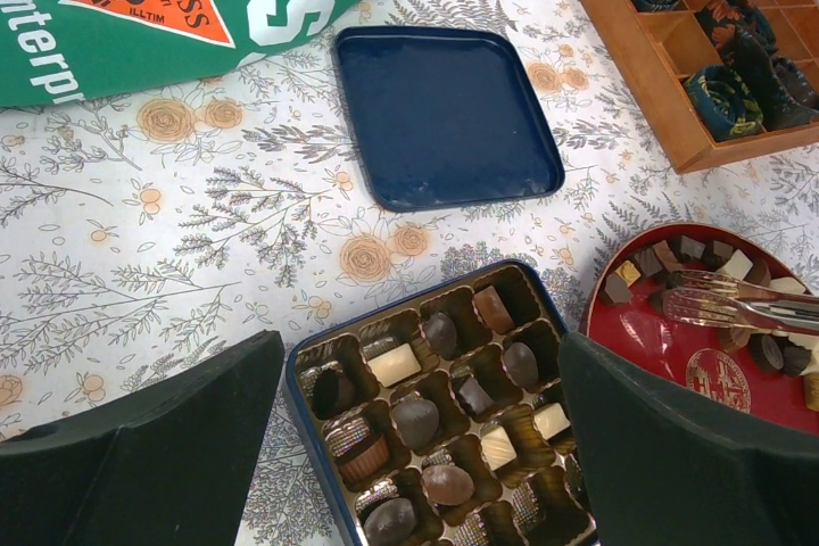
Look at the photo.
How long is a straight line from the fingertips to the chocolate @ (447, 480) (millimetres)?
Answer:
About 200mm straight-line.
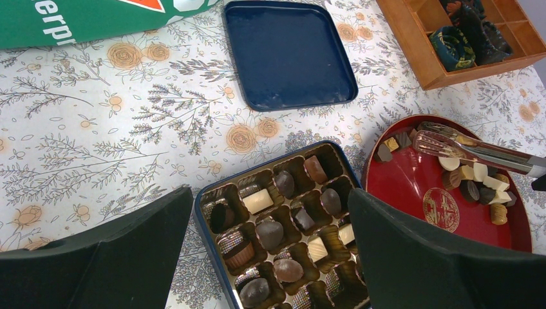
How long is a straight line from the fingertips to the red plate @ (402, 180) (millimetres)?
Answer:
About 331mm straight-line.
